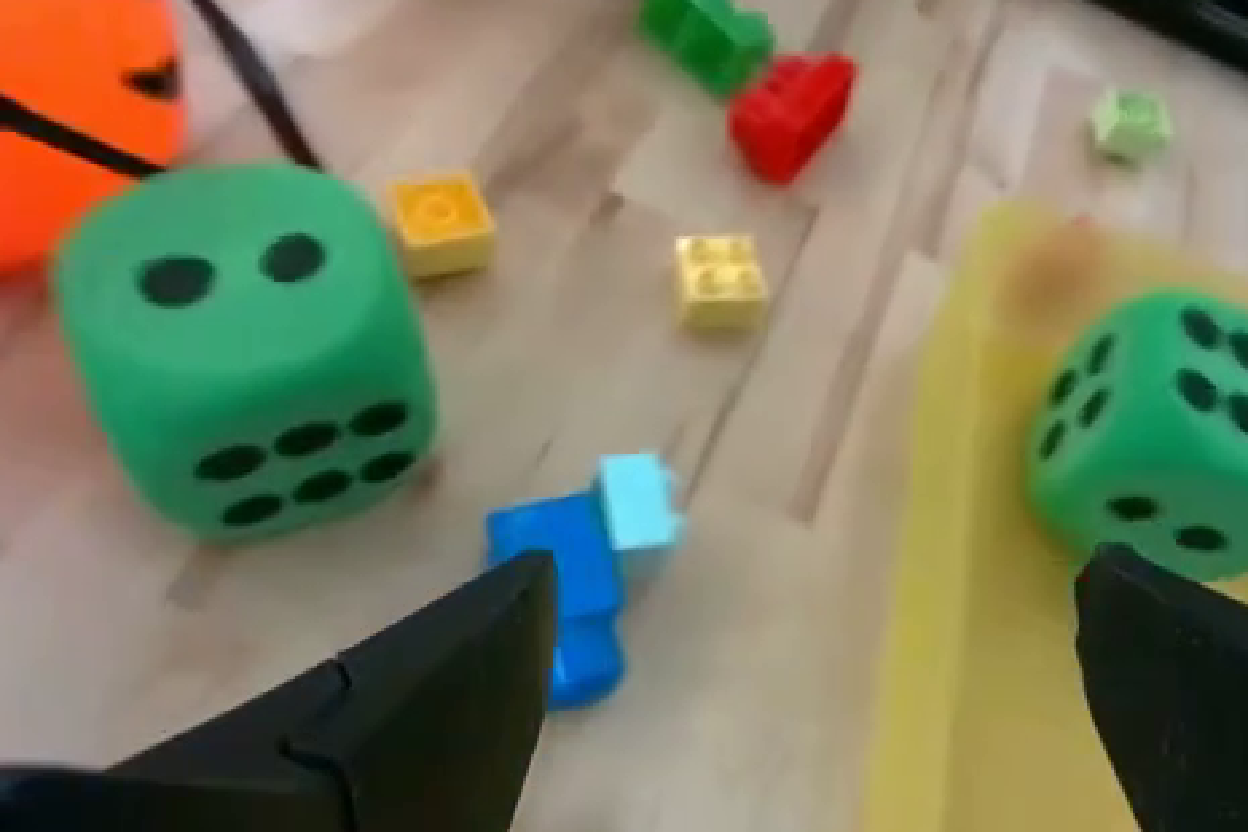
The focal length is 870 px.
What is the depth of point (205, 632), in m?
0.25
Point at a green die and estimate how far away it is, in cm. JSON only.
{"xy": [237, 315], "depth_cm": 21.5}
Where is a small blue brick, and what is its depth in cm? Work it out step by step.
Position in the image: (554, 524)
Edges: (533, 501), (596, 698)
Apparent size = √((596 - 533)² + (698 - 501)²) = 207 px
Physical size ≈ 6.0 cm
Depth = focal length · physical size / apparent size = 870 · 6.0 / 207 = 25.2 cm
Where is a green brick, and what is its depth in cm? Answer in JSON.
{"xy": [715, 36], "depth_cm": 40.7}
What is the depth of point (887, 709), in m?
0.29
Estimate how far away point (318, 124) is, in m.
0.36
